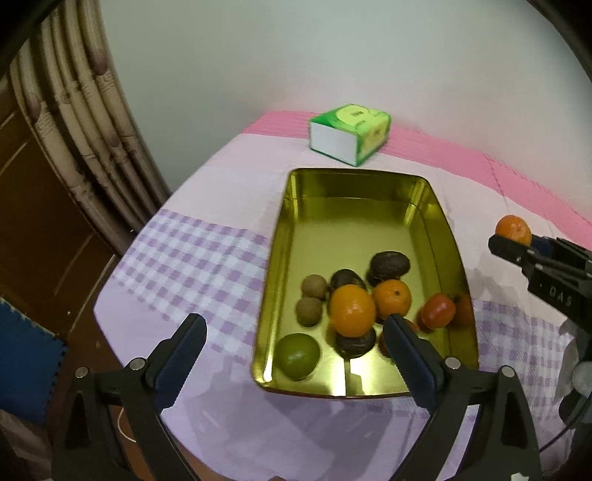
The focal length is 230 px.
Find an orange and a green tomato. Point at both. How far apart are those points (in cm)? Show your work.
Orange: pixel (352, 309), depth ≈ 15.1 cm
Green tomato: pixel (296, 351), depth ≈ 15.6 cm
Difference across the image ≈ 5.0 cm
Depth difference = 15.6 - 15.1 = 0.5 cm
Total distance = √(difference across the image² + depth difference²) = √(5.0² + 0.5²) = 5.0 cm
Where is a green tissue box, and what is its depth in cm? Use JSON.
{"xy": [350, 132], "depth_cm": 29.6}
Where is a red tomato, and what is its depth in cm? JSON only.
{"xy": [439, 311], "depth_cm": 16.8}
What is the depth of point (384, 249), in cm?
23.9
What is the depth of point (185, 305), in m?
0.219
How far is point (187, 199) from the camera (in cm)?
32.1
